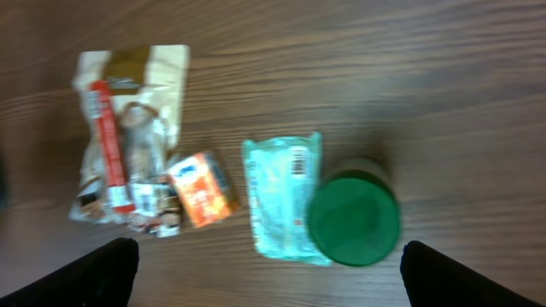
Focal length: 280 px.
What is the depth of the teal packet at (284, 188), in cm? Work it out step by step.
True span: about 12.3 cm
Edge pixels: (281, 137), (290, 260)
Span in the image = sqrt((290 - 281)^2 + (260 - 137)^2) = 123 px
Distance from the camera = focal length * true span / span in the image = 280 * 12.3 / 123 = 28.0 cm
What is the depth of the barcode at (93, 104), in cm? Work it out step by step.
True span: about 3.2 cm
Edge pixels: (92, 90), (94, 118)
Span in the image = sqrt((94 - 92)^2 + (118 - 90)^2) = 28 px
Distance from the camera = focal length * true span / span in the image = 280 * 3.2 / 28 = 32.0 cm
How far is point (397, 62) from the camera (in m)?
0.241
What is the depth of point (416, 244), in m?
0.088
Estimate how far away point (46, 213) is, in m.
0.443
